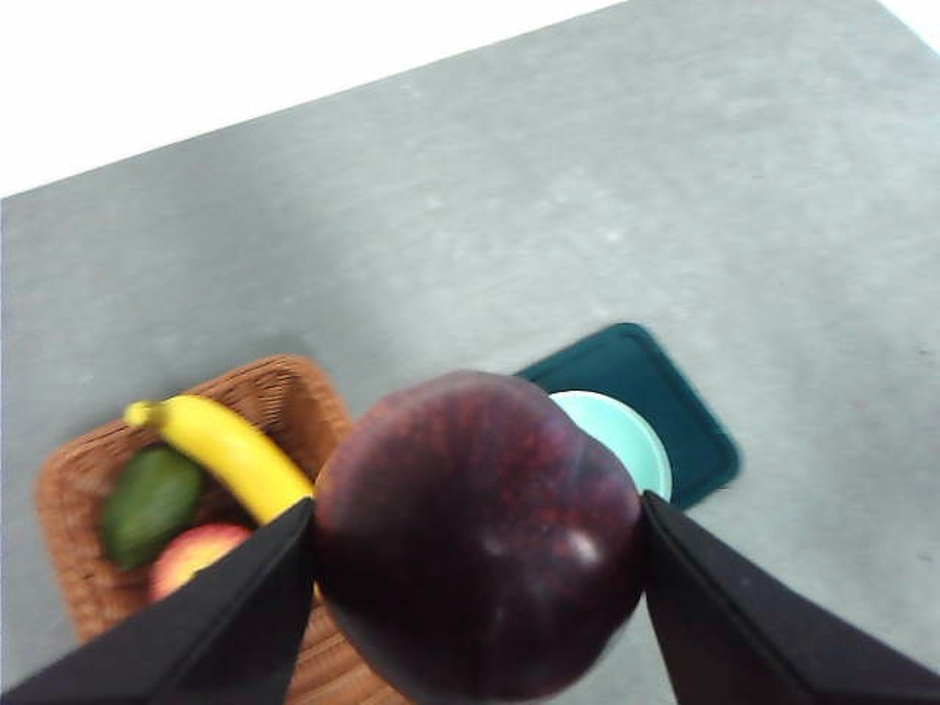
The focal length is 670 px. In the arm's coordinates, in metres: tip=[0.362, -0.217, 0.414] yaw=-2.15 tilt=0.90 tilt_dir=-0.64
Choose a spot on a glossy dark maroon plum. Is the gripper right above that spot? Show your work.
Glossy dark maroon plum: at (478, 536)
Where the gripper would land: (486, 513)
Error right in the picture ≈ -0.002 m
Error up in the picture ≈ -0.011 m
Picture right, in the arm's axes = (cos(yaw), sin(yaw)) = (cos(-2.15), sin(-2.15)) = (-0.547, -0.837)
Picture up, in the arm's axes = (-sin(yaw), cos(yaw)) = (0.837, -0.547)
Move = error right × picture right + error up × picture up = -0.002 × (-0.547, -0.837) + (-0.011) × (0.837, -0.547) = (-0.008, 0.008) m
Target = tip + move = (0.362, -0.217) + (-0.008, 0.008) = (0.354, -0.209) m
Distance to move = √((-0.008)² + 0.008²) = 0.011 m
Lined up (within 0.02 m)? 0.011 < 0.02, so yes
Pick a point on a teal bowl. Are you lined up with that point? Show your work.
Teal bowl: at (624, 442)
Where the gripper would land: (486, 513)
Error right in the picture ≈ 0.136 m
Error up in the picture ≈ 0.167 m
Picture right, in the arm's axes = (cos(yaw), sin(yaw)) = (cos(-2.15), sin(-2.15)) = (-0.547, -0.837)
Picture up, in the arm's axes = (-sin(yaw), cos(yaw)) = (0.837, -0.547)
Move = error right × picture right + error up × picture up = 0.136 × (-0.547, -0.837) + 0.167 × (0.837, -0.547) = (0.065, -0.205) m
Target = tip + move = (0.362, -0.217) + (0.065, -0.205) = (0.427, -0.422) m
Distance to move = √(0.065² + (-0.205)²) = 0.215 m
Lined up (within 0.02 m)? 0.215 ≥ 0.02, so no
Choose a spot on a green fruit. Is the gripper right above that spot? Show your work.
Green fruit: at (149, 501)
Where the gripper would land: (486, 513)
Error right in the picture ≈ -0.190 m
Error up in the picture ≈ 0.102 m
Picture right, in the arm's axes = (cos(yaw), sin(yaw)) = (cos(-2.15), sin(-2.15)) = (-0.547, -0.837)
Picture up, in the arm's axes = (-sin(yaw), cos(yaw)) = (0.837, -0.547)
Move = error right × picture right + error up × picture up = -0.190 × (-0.547, -0.837) + 0.102 × (0.837, -0.547) = (0.189, 0.103) m
Target = tip + move = (0.362, -0.217) + (0.189, 0.103) = (0.551, -0.114) m
Distance to move = √(0.189² + 0.103²) = 0.215 m
Lined up (within 0.02 m)? 0.215 ≥ 0.02, so no
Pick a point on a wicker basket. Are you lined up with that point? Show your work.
Wicker basket: at (287, 388)
Where the gripper would land: (486, 513)
Error right in the picture ≈ -0.119 m
Error up in the picture ≈ 0.192 m
Picture right, in the arm's axes = (cos(yaw), sin(yaw)) = (cos(-2.15), sin(-2.15)) = (-0.547, -0.837)
Picture up, in the arm's axes = (-sin(yaw), cos(yaw)) = (0.837, -0.547)
Move = error right × picture right + error up × picture up = -0.119 × (-0.547, -0.837) + 0.192 × (0.837, -0.547) = (0.226, -0.005) m
Target = tip + move = (0.362, -0.217) + (0.226, -0.005) = (0.588, -0.222) m
Distance to move = √(0.226² + (-0.005)²) = 0.226 m
Lined up (within 0.02 m)? 0.226 ≥ 0.02, so no
